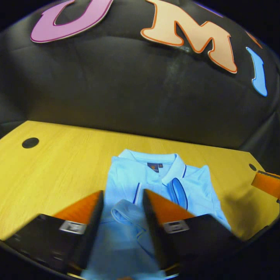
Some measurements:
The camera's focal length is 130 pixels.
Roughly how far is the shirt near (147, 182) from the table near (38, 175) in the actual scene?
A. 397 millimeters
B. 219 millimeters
B.
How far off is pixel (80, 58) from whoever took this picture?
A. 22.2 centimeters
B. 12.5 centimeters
A.
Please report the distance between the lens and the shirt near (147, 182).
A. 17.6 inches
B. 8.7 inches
B.
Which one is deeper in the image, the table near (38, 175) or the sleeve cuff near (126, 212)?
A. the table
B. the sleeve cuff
A.
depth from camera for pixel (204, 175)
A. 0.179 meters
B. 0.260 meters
B.
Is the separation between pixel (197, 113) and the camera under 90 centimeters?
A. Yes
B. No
A.
